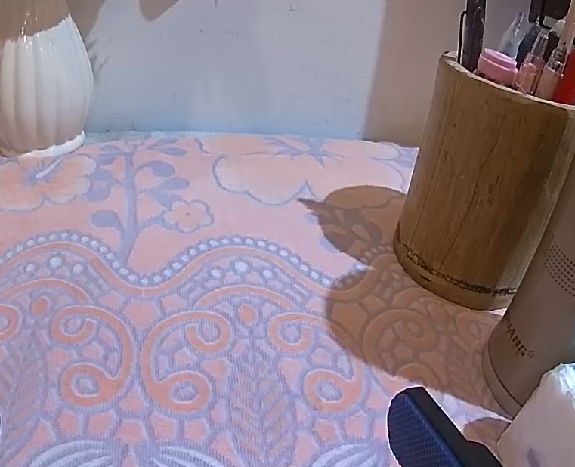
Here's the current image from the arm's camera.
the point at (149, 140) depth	0.362 m
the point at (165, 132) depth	0.417 m
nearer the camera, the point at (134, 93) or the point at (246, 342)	The point at (246, 342)
